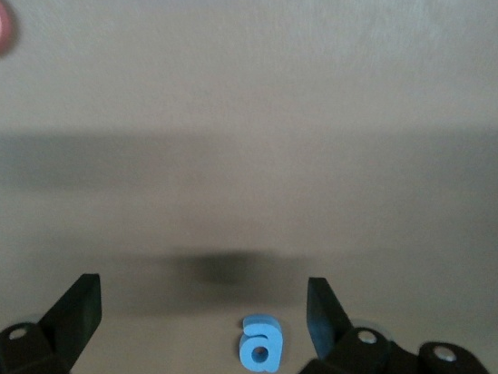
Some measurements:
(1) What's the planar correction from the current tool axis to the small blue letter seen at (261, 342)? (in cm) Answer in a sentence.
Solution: It's 3.0 cm to the right and 4.3 cm down in the gripper's frame.
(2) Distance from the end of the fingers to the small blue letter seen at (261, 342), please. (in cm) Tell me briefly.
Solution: 5.9 cm in a straight line.
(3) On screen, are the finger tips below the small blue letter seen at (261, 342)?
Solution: No.
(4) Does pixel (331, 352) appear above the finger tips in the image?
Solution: No.
